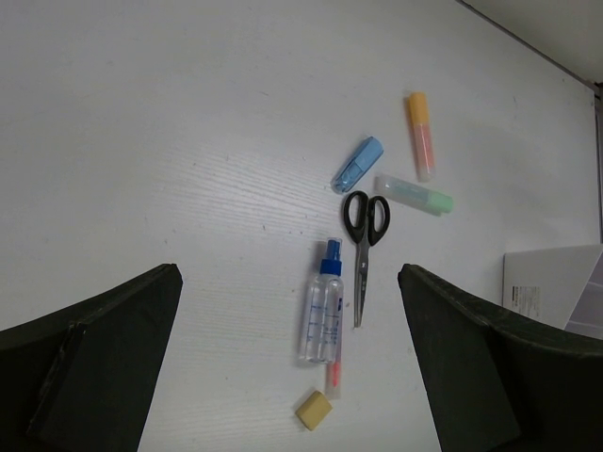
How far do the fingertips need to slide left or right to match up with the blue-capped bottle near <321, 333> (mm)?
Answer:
right: 24
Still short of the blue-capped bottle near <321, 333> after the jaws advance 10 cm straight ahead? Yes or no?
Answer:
no
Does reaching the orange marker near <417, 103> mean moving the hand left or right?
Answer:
right
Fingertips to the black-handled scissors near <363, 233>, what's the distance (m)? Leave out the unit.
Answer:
0.293
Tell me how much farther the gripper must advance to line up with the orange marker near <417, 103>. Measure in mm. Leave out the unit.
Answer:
355
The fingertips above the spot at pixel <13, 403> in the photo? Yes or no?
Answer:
yes
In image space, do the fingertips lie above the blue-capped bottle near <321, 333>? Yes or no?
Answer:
yes
